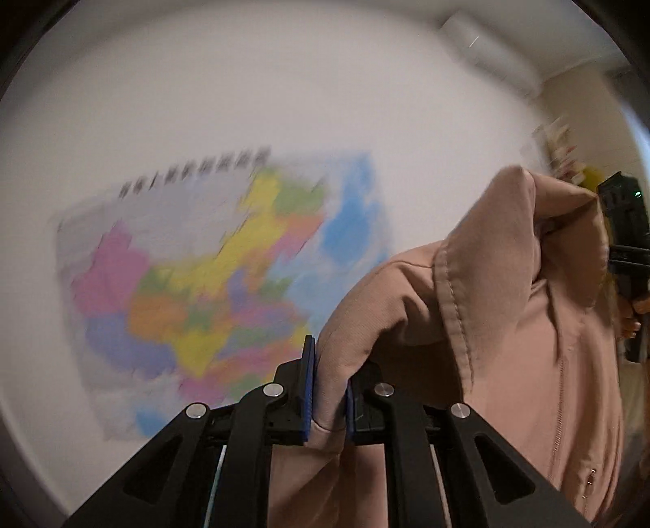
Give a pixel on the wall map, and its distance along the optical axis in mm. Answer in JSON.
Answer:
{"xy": [211, 276], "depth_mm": 471}

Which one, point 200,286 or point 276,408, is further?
point 200,286

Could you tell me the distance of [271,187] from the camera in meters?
0.501

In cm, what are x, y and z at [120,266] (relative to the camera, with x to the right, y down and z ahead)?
(-45.7, -3.2, 42.4)

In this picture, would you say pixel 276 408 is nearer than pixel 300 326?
Yes

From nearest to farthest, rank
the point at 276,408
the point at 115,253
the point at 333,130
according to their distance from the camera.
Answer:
1. the point at 276,408
2. the point at 115,253
3. the point at 333,130

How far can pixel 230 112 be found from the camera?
19.35 inches

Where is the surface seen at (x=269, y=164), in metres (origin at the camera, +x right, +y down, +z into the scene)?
(-0.124, -0.257, 0.504)

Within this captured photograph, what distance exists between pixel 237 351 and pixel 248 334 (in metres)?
0.045

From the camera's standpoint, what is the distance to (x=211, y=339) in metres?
0.473

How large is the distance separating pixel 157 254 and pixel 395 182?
574 mm

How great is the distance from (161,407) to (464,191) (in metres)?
0.990

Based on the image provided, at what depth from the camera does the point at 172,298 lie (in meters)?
0.451

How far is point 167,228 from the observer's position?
451 mm

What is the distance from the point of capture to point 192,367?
465 mm

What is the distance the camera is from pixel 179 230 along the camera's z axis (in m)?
0.456

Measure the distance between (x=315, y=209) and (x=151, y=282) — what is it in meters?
0.387

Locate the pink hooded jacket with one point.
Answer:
(508,325)

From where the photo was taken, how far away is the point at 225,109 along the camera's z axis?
1.605ft
